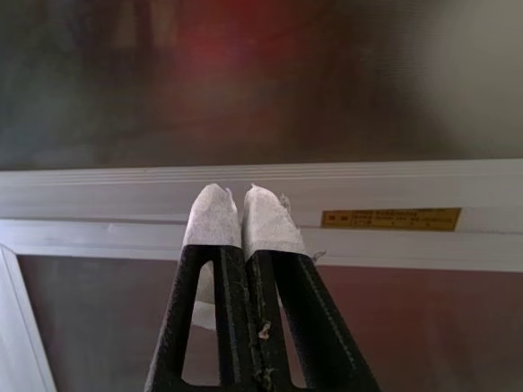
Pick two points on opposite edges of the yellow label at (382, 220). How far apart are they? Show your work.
Physical span ≈ 8.8 cm
Edges: (320, 222), (458, 219)
Span in pixels = √((458 − 320)² + (222 − 219)²) = 138 px
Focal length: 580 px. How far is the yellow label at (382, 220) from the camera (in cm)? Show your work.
Depth = focal length × physical span / span in pixels = 580 × 8.8 / 138 = 37.0 cm
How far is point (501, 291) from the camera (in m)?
0.404
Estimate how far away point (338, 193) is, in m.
0.374
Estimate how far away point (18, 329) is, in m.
0.490
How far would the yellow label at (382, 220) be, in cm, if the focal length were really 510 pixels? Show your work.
Depth = focal length × physical span / span in pixels = 510 × 8.8 / 138 = 32.5 cm
